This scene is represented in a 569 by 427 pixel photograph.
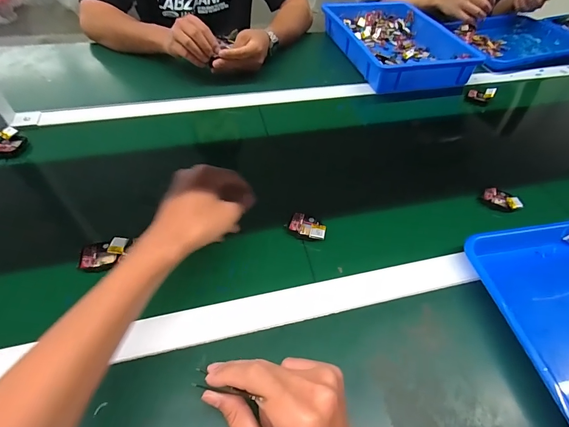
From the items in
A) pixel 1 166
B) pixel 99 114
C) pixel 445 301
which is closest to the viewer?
pixel 445 301

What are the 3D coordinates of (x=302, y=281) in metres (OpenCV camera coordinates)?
(0.023, 0.083, 0.410)

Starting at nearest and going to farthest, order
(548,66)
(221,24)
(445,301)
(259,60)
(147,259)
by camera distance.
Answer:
(147,259) → (445,301) → (259,60) → (548,66) → (221,24)

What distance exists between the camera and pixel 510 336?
33.7 cm

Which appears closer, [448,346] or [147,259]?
[147,259]

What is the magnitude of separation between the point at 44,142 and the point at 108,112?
0.385ft

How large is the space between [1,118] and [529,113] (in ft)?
8.726

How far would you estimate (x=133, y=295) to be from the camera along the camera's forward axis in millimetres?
271

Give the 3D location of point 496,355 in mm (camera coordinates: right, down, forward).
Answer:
(222, 149, 339)

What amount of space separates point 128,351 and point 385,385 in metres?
0.258

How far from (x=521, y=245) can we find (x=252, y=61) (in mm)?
582

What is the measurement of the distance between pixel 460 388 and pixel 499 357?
5.6 centimetres

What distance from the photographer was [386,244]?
1.481 feet

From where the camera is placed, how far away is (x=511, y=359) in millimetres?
331

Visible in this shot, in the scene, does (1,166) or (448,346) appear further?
(1,166)

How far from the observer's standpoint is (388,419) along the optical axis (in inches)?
12.20

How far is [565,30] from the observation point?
0.899 metres

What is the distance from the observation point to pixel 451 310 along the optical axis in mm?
377

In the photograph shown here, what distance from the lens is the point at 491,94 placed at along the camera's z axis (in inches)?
26.51

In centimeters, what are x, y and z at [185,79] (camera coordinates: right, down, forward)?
(-25.3, -34.6, 88.8)

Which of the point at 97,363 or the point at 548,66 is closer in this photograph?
the point at 97,363

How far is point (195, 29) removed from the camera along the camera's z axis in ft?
2.088

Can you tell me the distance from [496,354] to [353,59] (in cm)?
64.0
